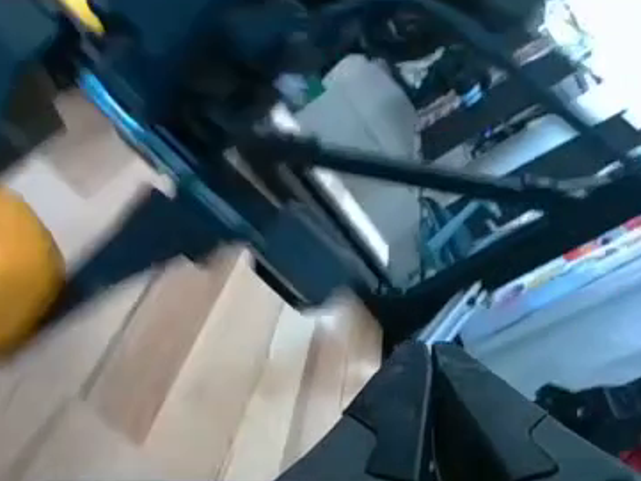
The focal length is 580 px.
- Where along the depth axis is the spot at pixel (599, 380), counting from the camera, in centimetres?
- Maybe 239.3 cm.
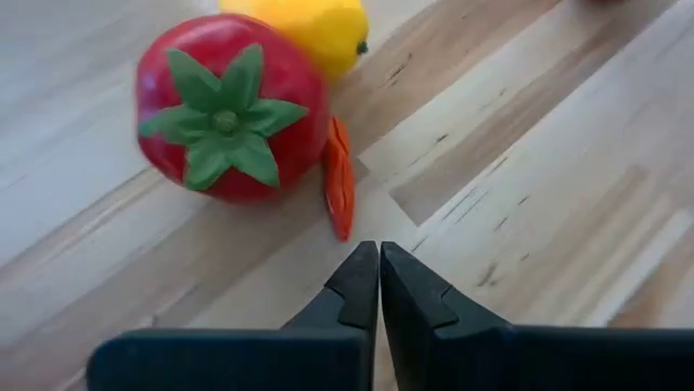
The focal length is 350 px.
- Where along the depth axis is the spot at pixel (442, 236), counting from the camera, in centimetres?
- Maybe 16.0 cm.
